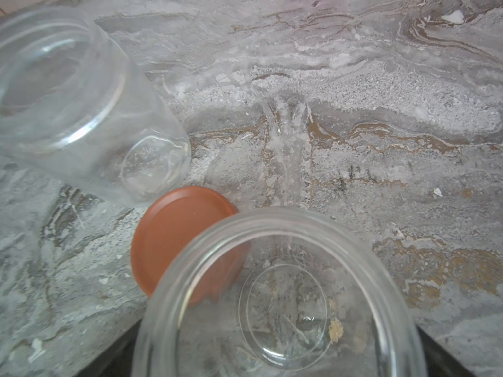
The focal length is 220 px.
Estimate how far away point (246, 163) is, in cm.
20.0
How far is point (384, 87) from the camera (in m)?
0.213
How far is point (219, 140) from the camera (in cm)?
21.0
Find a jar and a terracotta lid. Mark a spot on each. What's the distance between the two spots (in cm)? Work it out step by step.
Jar: pixel (308, 325), depth ≈ 15.1 cm
Terracotta lid: pixel (193, 207), depth ≈ 17.2 cm
Offset across the image ≈ 11.5 cm
Depth offset = 17.2 - 15.1 = 2.1 cm
Total distance = sqrt(offset across the image^2 + depth offset^2) = sqrt(11.5^2 + 2.1^2) = 11.7 cm
